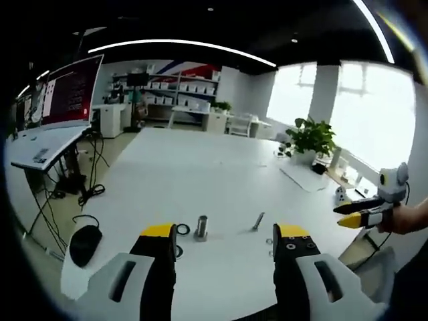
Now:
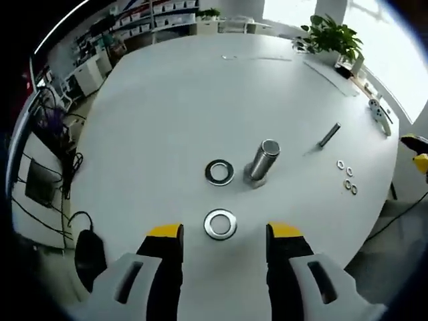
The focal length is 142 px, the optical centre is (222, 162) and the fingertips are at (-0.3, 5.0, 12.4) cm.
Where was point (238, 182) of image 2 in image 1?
[190, 236]
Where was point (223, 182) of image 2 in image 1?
[182, 234]
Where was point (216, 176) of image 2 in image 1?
[180, 231]
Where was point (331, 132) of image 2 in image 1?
[259, 219]
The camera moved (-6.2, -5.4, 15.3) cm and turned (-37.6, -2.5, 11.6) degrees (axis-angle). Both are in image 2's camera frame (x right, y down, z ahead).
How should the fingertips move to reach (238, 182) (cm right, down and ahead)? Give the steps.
In image 1: (190, 236)
Lens distortion: too large to triangulate
Depth by eye: about 17.3 cm
Right of the camera = (x - centre x) * depth / focal length = (238 - 222) * 17.3 / 142 = 1.9 cm
Down from the camera = (y - centre y) * depth / focal length = (182 - 162) * 17.3 / 142 = 2.4 cm
Offset = (right, down, depth) - fingertips = (1.9, 2.4, 17.3) - (-0.3, 5.0, 12.4) = (2.2, -2.6, 4.9) cm
Between the fingers? no
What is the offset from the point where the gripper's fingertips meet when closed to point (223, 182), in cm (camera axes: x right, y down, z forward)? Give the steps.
In image 1: (182, 234)
Lens distortion: too large to triangulate
Depth by eye: about 17.1 cm
Right of the camera: about 0.0 cm
Down from the camera: about 2.5 cm
Offset = (right, down, depth) - fingertips = (0.0, 2.5, 17.1) - (-0.3, 5.0, 12.4) = (0.3, -2.5, 4.7) cm
Between the fingers? no
